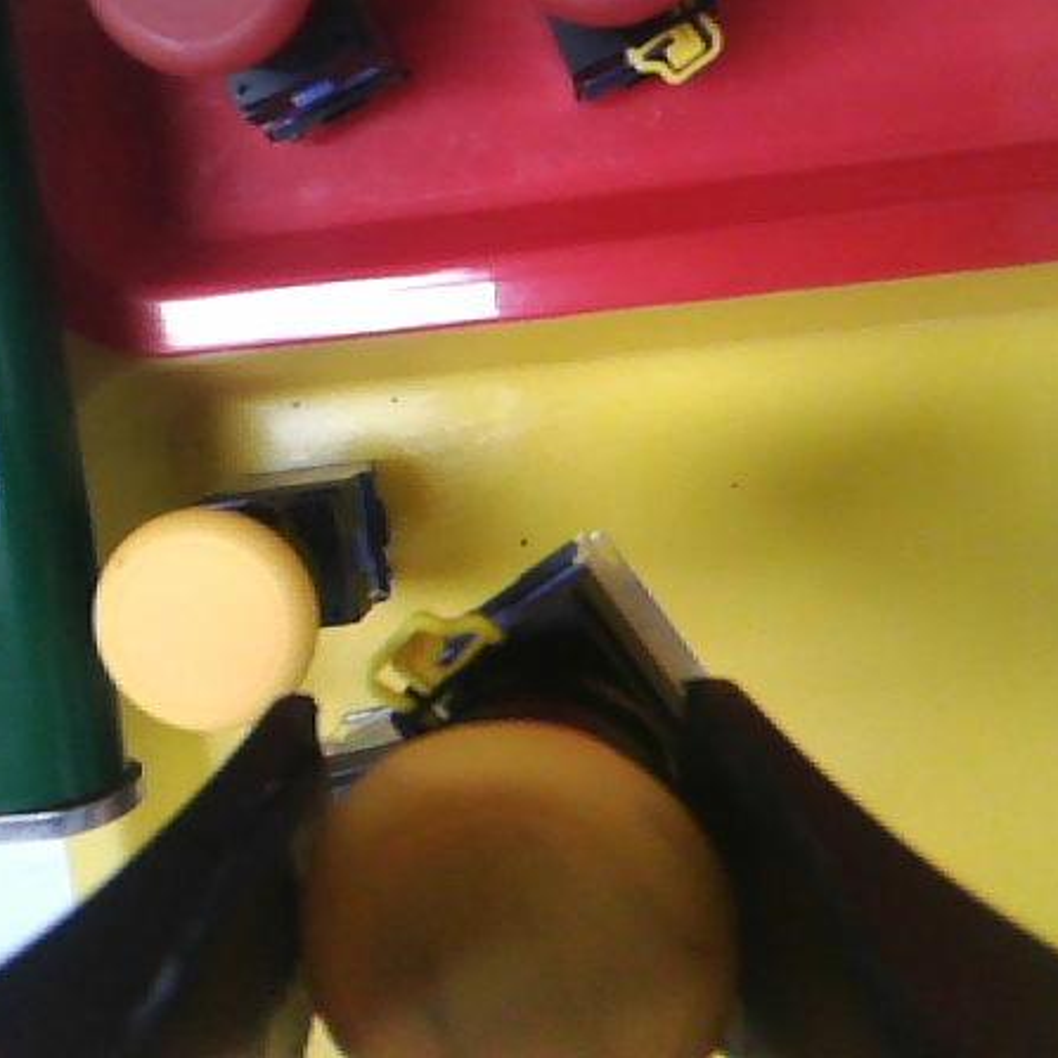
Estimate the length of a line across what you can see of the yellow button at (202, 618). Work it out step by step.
Actual size ≈ 3.8 cm
Endpoints: (118, 687), (289, 548)
Apparent size = √((289 - 118)² + (687 - 548)²) = 220 px
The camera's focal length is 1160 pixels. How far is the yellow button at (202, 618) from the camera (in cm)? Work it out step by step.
Distance = focal length · actual size / apparent size = 1160 · 3.8 / 220 = 20.0 cm
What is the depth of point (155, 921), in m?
0.076
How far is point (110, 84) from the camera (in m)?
0.242
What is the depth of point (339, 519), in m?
0.231
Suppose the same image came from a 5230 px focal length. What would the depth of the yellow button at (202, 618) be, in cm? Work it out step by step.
Distance = focal length · actual size / apparent size = 5230 · 3.8 / 220 = 90.3 cm
